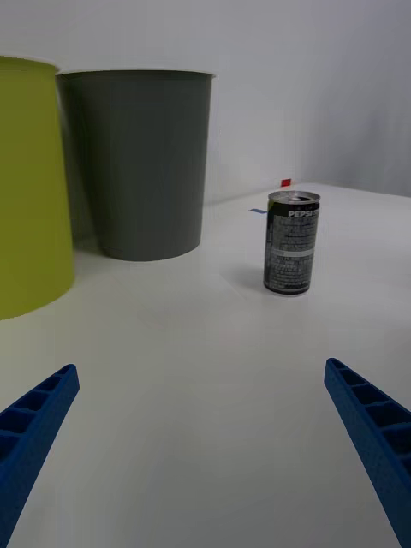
will need to grip the gray bin at pixel (141, 163), how wide is it
Use inches. Answer in JSON. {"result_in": 6.4}
Does a 1 inch opening suffice to grasp the can across its width? Answer in JSON. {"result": false}
What size is the can along its longest edge? Use inches. Answer in JSON. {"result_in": 4.4}
What's the 3D distance the can at pixel (291, 242) to the light green bin at pixel (26, 184)? Use inches. Answer in JSON. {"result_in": 10.1}
Tell me which of the gray bin at pixel (141, 163) and the can sits nearer to the lens. Answer in JSON. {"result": "can"}
